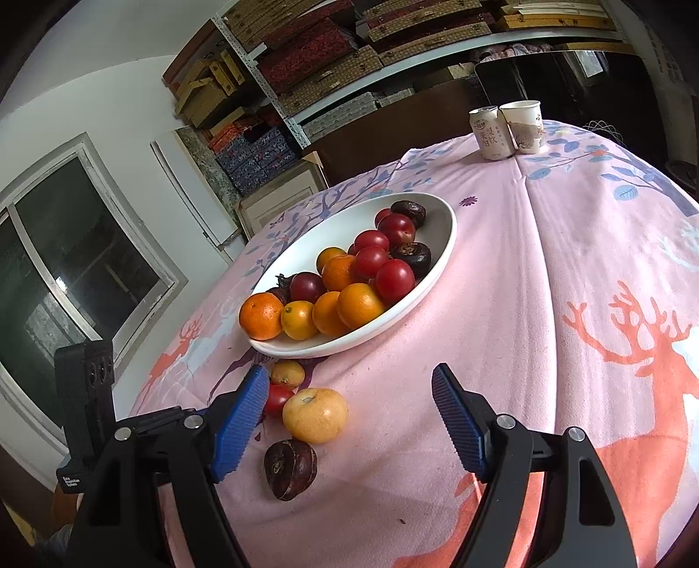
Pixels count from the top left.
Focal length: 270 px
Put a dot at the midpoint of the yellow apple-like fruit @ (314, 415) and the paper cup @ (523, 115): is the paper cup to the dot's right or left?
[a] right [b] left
a
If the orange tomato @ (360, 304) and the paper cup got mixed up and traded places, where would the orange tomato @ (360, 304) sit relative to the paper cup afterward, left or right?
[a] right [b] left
a
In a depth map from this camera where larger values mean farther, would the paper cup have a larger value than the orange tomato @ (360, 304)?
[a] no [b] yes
b
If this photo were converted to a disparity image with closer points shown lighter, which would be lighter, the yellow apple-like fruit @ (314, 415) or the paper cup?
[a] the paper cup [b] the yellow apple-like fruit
b
